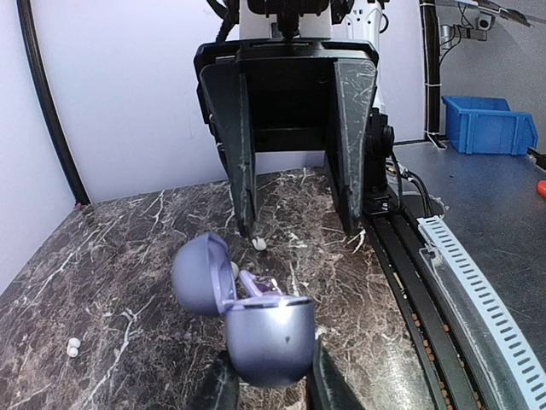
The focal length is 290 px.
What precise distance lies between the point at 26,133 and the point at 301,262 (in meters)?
0.740

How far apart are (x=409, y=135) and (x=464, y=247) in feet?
1.446

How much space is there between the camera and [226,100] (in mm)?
124

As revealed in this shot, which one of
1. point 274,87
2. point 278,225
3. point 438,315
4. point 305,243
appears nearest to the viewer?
point 274,87

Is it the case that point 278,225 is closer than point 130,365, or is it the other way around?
point 130,365

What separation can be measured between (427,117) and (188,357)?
0.742 metres

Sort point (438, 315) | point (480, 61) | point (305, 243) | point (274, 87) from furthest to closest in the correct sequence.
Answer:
point (480, 61)
point (305, 243)
point (438, 315)
point (274, 87)

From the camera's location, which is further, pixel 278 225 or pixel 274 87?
pixel 278 225

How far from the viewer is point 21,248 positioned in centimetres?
52.1

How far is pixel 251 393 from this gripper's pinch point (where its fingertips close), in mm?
192

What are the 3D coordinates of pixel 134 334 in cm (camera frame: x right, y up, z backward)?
(-16.5, -16.1, -31.8)

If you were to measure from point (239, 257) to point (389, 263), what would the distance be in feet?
0.699

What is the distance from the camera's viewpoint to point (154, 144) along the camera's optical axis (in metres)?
0.712

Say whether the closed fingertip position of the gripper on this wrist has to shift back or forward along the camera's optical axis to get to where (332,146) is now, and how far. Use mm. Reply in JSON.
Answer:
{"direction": "forward", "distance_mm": 61}

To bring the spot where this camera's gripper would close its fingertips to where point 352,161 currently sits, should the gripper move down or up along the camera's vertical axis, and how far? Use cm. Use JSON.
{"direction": "up", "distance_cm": 7.2}

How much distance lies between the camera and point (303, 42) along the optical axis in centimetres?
13.6

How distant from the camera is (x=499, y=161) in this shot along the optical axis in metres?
0.528

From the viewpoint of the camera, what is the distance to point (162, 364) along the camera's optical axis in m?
0.278

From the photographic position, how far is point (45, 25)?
529 millimetres

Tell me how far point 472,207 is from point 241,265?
392 mm

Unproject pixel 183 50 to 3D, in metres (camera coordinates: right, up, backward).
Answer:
(-0.190, 0.359, -0.595)

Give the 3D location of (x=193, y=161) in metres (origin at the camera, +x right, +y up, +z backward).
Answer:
(-0.188, 0.116, -0.733)

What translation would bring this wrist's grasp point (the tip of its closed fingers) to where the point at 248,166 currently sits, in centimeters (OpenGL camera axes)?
(-0.9, 7.0, -2.3)

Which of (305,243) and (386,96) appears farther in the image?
(386,96)

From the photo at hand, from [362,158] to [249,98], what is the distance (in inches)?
2.90

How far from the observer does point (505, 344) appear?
0.678 feet

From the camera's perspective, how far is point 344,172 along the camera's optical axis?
4.46 inches
